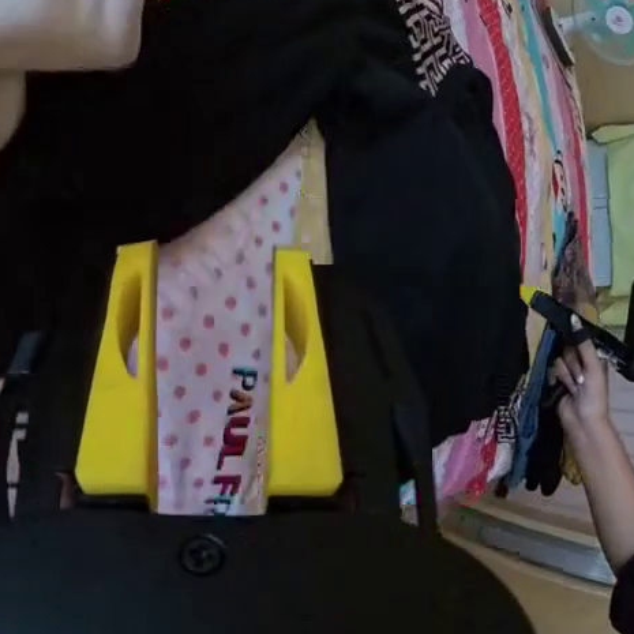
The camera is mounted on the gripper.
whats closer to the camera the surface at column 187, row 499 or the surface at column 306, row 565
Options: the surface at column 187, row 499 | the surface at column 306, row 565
the surface at column 306, row 565

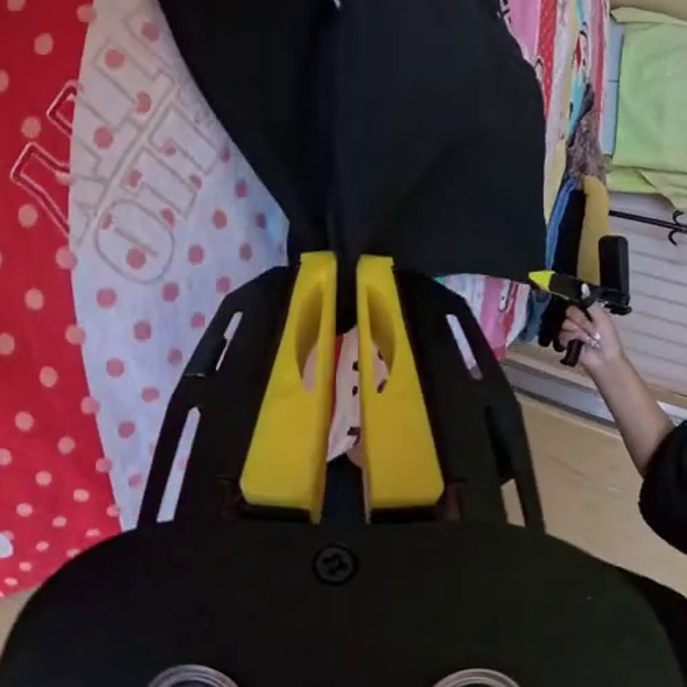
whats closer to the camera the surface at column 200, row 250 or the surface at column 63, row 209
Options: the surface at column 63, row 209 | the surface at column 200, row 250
the surface at column 63, row 209

